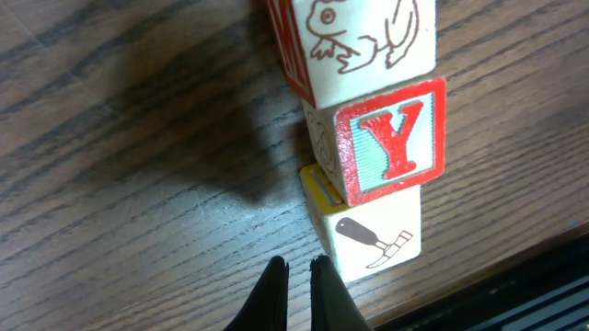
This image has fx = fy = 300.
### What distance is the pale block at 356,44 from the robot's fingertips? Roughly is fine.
approx. 3 in

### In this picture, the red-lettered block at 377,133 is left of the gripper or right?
right

